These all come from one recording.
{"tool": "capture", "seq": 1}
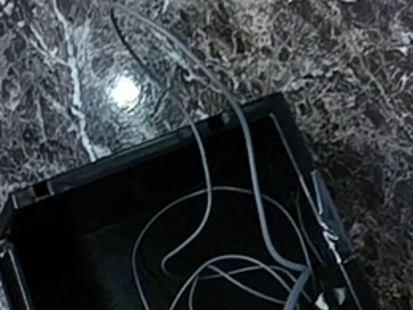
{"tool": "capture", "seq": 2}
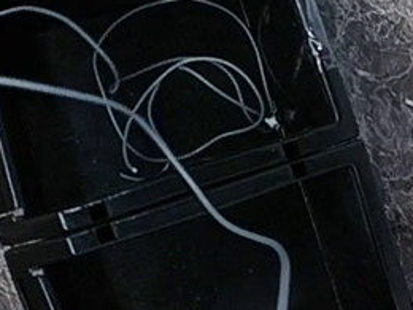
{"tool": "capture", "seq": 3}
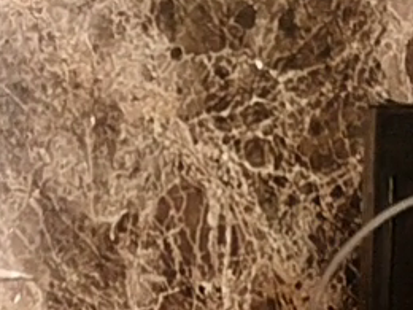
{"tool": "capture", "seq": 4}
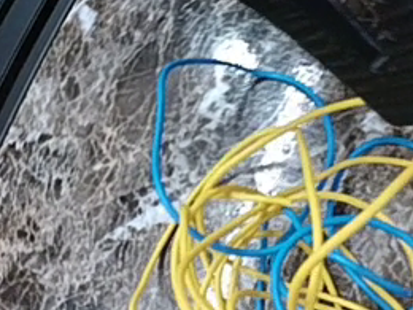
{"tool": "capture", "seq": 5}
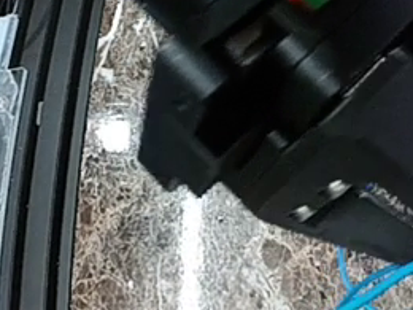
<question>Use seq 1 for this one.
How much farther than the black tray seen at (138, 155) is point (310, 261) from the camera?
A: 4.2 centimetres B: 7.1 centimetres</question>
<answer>A</answer>
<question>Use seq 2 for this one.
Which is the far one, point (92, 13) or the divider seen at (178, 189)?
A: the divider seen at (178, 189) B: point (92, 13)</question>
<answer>B</answer>
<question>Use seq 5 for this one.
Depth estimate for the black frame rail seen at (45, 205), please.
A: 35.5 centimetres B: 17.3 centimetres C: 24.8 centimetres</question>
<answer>A</answer>
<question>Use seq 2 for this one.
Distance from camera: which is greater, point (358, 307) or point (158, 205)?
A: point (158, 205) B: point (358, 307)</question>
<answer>B</answer>
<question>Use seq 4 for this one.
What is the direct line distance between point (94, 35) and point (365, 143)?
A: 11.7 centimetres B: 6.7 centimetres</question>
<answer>A</answer>
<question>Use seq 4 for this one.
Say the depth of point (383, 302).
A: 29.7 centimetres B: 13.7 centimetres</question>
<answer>B</answer>
